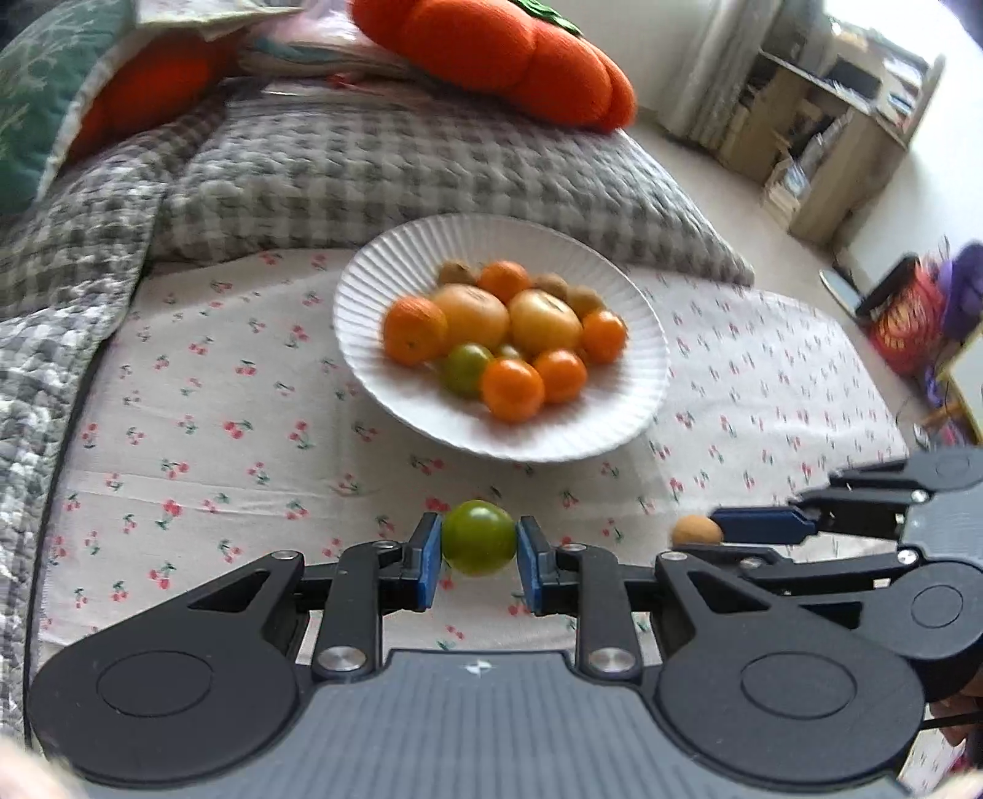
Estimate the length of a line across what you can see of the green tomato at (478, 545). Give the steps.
True span ≈ 2.6 cm
Opposite edges: (478, 500), (478, 576)
Span in pixels = 576 - 500 = 76 px
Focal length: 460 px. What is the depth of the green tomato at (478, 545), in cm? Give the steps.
Distance from the camera = focal length * true span / span in pixels = 460 * 2.6 / 76 = 15.7 cm
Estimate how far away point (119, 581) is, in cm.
18.1
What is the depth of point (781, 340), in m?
0.406
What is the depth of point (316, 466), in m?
0.244
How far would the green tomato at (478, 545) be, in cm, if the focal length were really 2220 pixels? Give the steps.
Distance from the camera = focal length * true span / span in pixels = 2220 * 2.6 / 76 = 75.9 cm
